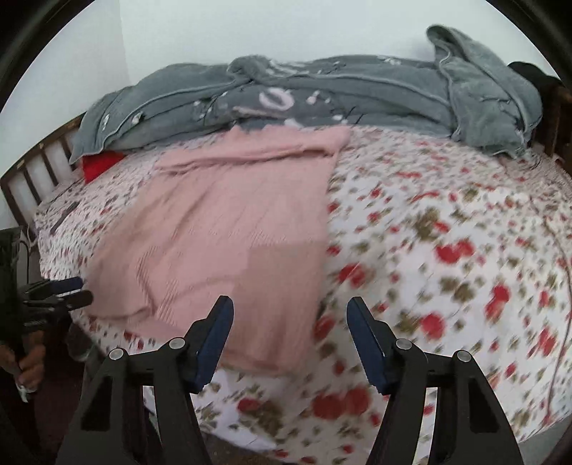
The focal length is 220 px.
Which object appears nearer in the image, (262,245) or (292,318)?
(292,318)

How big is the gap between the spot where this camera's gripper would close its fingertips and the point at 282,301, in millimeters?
24

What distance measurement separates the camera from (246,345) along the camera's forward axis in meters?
0.142

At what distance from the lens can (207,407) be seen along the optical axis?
0.126 metres

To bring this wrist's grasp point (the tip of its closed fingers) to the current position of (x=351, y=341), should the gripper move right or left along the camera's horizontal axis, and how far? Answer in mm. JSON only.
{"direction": "right", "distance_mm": 40}

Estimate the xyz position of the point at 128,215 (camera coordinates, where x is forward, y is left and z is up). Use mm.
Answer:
(292, 266, 48)

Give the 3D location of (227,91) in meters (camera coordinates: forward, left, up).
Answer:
(0.513, 0.182, 0.443)

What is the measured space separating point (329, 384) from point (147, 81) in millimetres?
1013

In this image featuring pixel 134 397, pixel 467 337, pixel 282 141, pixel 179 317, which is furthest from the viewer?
pixel 282 141

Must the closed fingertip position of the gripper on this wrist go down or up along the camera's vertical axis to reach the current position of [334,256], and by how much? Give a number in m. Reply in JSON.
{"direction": "up", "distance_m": 0.027}

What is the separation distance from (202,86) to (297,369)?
0.750 meters

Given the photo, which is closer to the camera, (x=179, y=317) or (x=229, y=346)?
(x=229, y=346)

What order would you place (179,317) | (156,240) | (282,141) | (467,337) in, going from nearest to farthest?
1. (467,337)
2. (179,317)
3. (156,240)
4. (282,141)

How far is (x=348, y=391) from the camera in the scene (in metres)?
0.117

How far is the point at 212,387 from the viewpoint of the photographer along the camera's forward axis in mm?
137

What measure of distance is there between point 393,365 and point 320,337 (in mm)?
80

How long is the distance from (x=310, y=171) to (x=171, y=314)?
241mm

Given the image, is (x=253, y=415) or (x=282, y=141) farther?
(x=282, y=141)

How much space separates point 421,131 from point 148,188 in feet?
2.010

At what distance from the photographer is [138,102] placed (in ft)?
1.700

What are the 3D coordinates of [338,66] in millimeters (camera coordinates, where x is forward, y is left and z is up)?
(464, -136, 499)

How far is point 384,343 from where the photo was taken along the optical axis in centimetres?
7.2

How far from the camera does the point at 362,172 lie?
265 mm

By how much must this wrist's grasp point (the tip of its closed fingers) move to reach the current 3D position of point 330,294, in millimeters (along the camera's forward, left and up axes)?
(24, -28, 1)

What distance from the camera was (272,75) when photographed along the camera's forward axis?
488 millimetres

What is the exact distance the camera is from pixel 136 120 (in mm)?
542

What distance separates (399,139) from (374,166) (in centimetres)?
18.8
